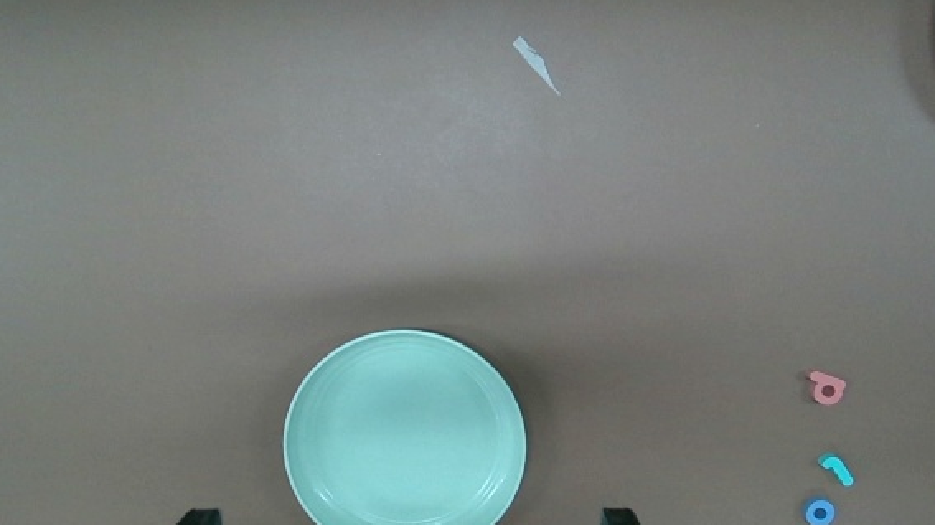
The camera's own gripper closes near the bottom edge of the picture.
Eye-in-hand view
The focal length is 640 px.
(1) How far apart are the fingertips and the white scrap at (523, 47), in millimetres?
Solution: 426 millimetres
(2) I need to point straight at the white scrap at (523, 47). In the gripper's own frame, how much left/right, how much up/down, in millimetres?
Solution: 65 millimetres right, then 217 millimetres up
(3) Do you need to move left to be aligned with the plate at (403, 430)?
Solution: Yep
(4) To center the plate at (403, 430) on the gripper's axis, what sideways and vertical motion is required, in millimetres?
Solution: 33 millimetres left, then 96 millimetres down
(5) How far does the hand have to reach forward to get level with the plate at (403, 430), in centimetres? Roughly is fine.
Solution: 37 centimetres
